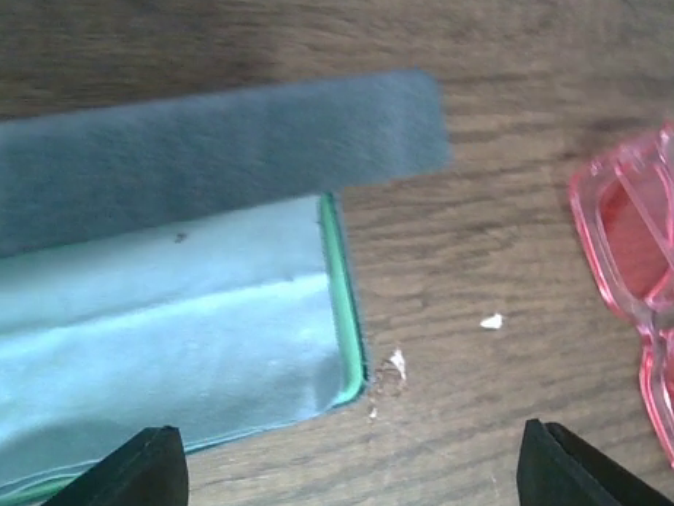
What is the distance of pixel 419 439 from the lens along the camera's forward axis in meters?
0.189

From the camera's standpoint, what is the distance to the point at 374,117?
8.8 centimetres

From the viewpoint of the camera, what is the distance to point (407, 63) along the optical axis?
17.8cm

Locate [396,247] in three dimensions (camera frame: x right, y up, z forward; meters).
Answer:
(0.019, 0.002, 0.181)

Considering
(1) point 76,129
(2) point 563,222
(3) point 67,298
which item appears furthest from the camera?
(2) point 563,222

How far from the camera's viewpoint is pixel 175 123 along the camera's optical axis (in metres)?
0.078

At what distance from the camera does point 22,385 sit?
0.482 ft

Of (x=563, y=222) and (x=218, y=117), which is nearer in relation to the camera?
(x=218, y=117)

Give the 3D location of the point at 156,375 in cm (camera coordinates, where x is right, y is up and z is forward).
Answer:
(-4.8, -3.3, 15.4)

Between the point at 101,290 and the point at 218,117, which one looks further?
the point at 101,290

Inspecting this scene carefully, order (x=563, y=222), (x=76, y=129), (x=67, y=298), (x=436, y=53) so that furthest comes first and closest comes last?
(x=563, y=222), (x=436, y=53), (x=67, y=298), (x=76, y=129)

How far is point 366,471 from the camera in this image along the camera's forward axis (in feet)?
0.604

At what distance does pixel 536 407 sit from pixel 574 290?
4.4 cm

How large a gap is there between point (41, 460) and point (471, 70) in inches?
6.60

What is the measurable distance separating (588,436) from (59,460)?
179 mm

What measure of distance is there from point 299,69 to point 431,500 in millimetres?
146

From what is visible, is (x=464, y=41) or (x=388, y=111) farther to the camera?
(x=464, y=41)

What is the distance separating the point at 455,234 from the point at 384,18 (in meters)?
0.072

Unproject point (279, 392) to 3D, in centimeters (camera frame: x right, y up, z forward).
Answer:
(-1.6, -3.8, 15.6)

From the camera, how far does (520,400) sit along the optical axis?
0.201 metres

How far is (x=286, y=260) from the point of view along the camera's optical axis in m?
0.157

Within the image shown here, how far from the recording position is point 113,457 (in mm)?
79
